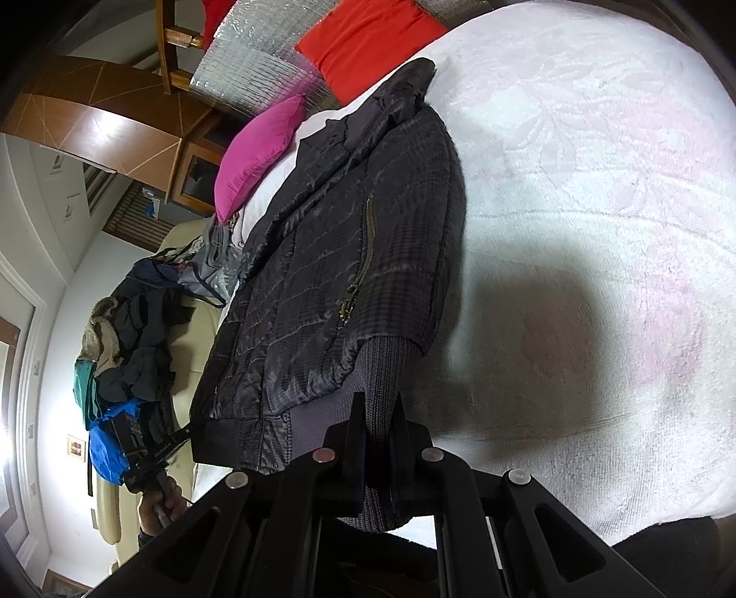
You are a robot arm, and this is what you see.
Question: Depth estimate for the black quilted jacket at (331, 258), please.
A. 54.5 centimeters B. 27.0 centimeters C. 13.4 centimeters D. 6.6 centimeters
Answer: B

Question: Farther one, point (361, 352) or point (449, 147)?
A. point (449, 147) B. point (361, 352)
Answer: A

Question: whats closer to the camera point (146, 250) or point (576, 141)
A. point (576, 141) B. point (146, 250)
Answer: A

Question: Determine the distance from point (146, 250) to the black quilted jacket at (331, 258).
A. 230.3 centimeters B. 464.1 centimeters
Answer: B

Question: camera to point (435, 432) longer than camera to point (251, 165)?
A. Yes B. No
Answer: B

